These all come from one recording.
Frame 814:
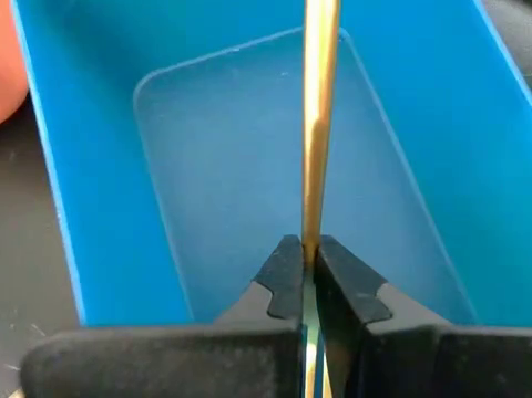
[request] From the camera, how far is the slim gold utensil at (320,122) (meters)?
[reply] 0.082m or so.
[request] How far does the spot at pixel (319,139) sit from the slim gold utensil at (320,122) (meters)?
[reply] Close to 0.004m.
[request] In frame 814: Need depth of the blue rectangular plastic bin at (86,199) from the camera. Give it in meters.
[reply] It's 0.099m away.
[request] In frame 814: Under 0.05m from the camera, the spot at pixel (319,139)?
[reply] No
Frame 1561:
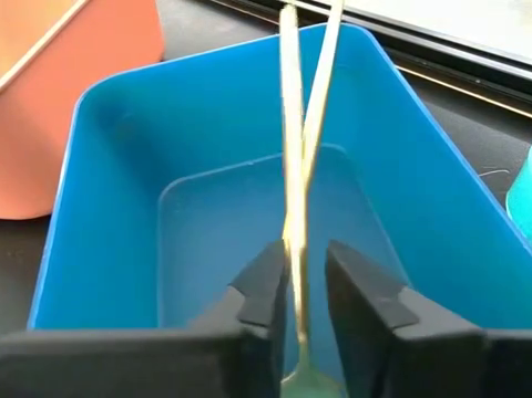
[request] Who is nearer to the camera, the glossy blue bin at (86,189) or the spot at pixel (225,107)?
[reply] That's the glossy blue bin at (86,189).
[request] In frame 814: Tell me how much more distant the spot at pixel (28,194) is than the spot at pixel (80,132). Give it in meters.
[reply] 0.050m more distance.
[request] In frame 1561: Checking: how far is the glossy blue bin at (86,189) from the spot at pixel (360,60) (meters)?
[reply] Around 0.123m, point to point.
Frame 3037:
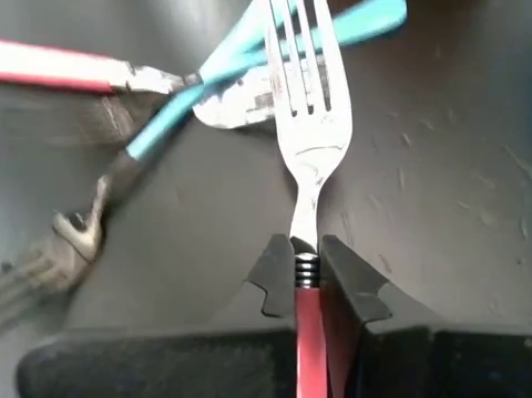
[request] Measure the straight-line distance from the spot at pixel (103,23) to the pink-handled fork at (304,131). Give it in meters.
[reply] Roughly 0.136m in a straight line.
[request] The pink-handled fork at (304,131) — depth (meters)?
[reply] It's about 0.128m away.
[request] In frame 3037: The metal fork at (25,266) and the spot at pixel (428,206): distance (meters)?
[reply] The distance is about 0.164m.
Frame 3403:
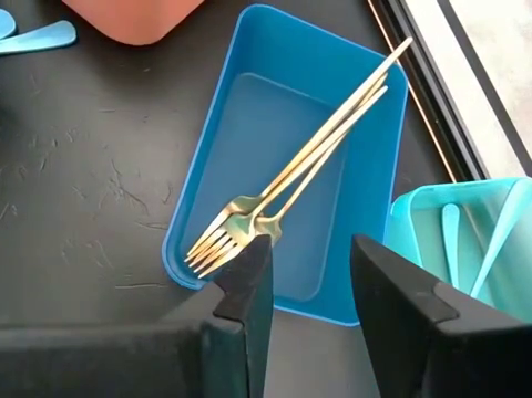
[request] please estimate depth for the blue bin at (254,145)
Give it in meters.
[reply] Roughly 0.288m from the viewpoint.
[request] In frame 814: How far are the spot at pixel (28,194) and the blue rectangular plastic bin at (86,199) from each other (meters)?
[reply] Roughly 0.083m in a straight line.
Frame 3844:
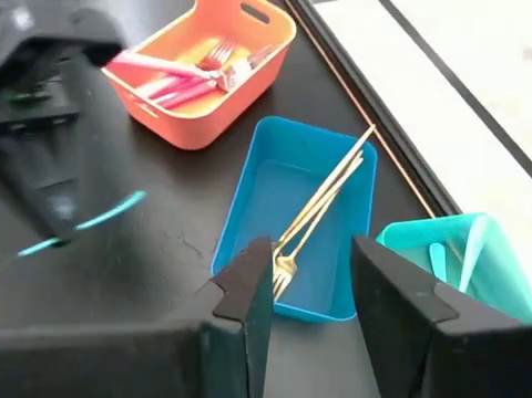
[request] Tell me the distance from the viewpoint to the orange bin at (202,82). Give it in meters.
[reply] Looks like 0.445m.
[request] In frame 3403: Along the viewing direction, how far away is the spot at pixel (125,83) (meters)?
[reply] That's 0.271m.
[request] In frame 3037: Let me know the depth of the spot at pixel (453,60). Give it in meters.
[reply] 0.154m or so.
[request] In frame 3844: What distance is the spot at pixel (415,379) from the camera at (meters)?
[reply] I'd estimate 0.067m.
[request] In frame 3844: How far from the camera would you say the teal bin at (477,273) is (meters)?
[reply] I'd estimate 0.356m.
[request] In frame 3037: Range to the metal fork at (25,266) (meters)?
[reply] That's 0.152m.
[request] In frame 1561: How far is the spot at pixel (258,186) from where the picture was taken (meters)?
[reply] I'd say 0.194m.
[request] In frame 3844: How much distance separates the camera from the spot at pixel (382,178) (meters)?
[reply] Roughly 0.439m from the viewpoint.
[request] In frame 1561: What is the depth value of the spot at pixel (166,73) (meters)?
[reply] 0.160m from the camera.
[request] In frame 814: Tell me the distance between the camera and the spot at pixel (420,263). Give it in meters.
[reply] The camera is 0.146m from the spot at pixel (420,263).
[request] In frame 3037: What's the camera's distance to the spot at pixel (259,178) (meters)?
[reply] I'd estimate 0.148m.
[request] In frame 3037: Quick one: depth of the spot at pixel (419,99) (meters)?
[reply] 0.150m.
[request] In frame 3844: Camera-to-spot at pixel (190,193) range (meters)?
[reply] About 0.398m.
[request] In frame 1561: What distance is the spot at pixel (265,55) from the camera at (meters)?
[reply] Roughly 0.163m from the viewpoint.
